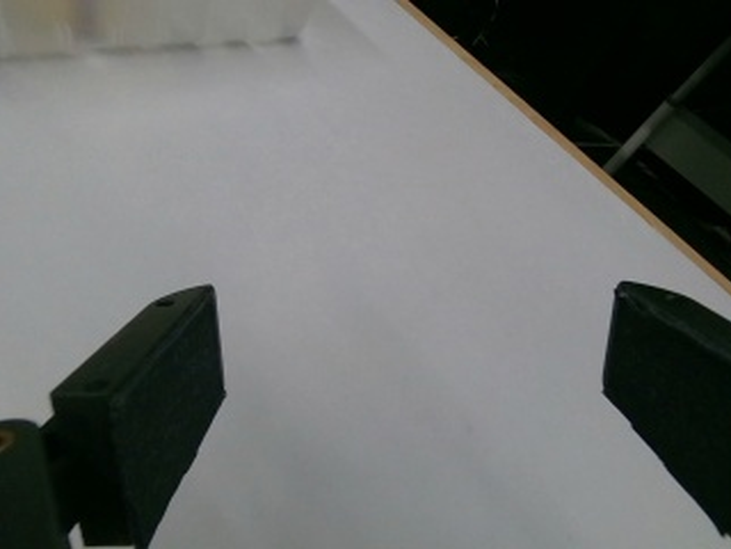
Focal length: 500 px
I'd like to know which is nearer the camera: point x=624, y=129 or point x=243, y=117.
Point x=243, y=117
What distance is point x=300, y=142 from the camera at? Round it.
29 cm
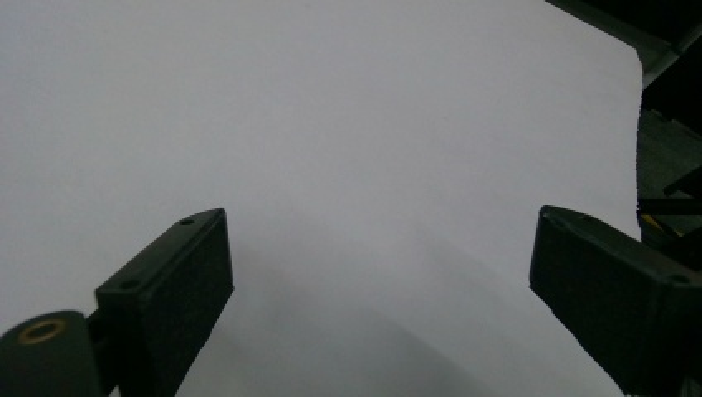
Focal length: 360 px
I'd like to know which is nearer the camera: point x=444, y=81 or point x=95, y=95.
Point x=95, y=95
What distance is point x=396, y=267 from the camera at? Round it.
14 cm
